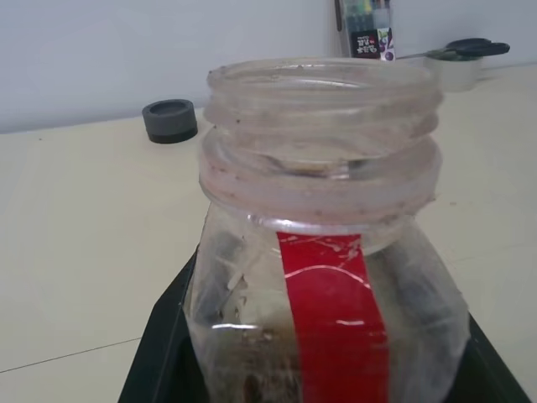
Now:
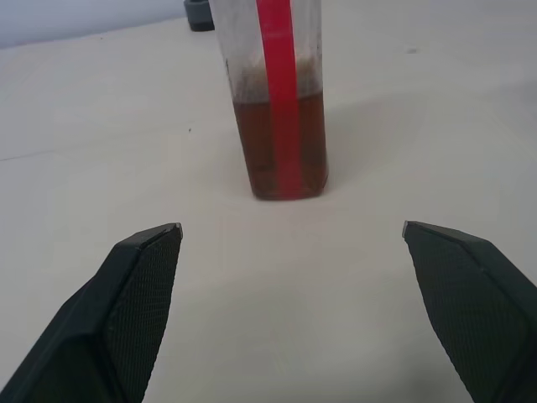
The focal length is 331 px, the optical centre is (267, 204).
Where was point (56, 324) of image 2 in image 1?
on the gripper
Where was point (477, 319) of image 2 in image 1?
on the gripper
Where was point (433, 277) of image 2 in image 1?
on the gripper
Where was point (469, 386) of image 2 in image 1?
on the gripper
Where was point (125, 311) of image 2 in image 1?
on the gripper
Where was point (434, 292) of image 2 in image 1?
on the gripper
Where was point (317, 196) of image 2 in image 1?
out of view
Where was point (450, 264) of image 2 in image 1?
on the gripper
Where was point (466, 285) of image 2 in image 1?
on the gripper
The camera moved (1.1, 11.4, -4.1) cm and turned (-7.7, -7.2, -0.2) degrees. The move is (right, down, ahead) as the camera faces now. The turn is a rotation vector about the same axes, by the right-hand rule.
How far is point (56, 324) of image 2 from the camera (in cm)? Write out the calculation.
Same point in image 1: it moves with the camera, so can't triangulate
Depth ≈ 5.9 cm
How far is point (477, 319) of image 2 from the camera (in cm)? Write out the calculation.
Same point in image 1: it moves with the camera, so can't triangulate
Depth ≈ 6.9 cm
